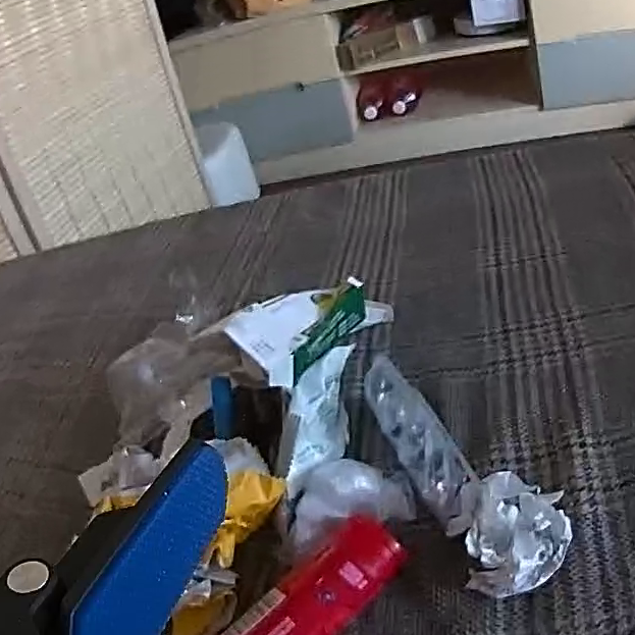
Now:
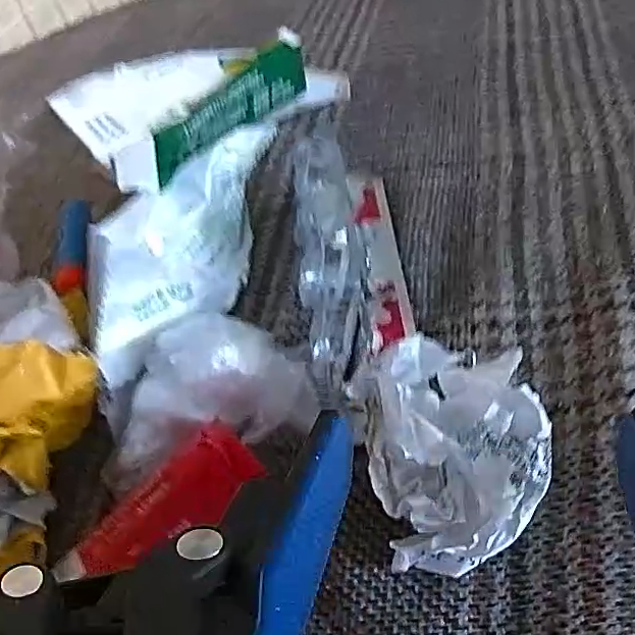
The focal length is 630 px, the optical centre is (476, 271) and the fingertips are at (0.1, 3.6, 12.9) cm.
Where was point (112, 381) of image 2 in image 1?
[290, 495]
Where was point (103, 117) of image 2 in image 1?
[259, 342]
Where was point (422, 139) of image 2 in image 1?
[446, 350]
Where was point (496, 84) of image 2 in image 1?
[491, 305]
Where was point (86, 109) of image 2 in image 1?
[248, 336]
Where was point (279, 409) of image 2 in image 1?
[388, 509]
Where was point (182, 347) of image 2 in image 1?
[334, 475]
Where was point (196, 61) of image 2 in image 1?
[295, 299]
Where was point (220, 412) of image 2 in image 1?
[354, 512]
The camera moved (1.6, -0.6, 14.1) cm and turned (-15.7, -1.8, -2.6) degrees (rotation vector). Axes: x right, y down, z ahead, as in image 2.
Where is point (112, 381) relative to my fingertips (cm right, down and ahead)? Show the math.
Match in image 1: (290, 495)
Lens distortion: too large to triangulate
Estimated depth ≈ 14.2 cm
Right of the camera ≈ -9.5 cm
Down from the camera ≈ 2.9 cm
From the fingertips = (right, down, depth) - fingertips = (-9.5, 2.9, 14.2) - (0.1, 3.6, 12.9) = (-9.6, -0.7, 1.3) cm
Between the fingers? no
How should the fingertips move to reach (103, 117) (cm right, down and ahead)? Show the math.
Match in image 1: (259, 342)
Lens distortion: too large to triangulate
Estimated depth ≈ 16.9 cm
Right of the camera ≈ -11.8 cm
Down from the camera ≈ -4.9 cm
From the fingertips = (right, down, depth) - fingertips = (-11.8, -4.9, 16.9) - (0.1, 3.6, 12.9) = (-11.9, -8.5, 4.0) cm
Between the fingers? no
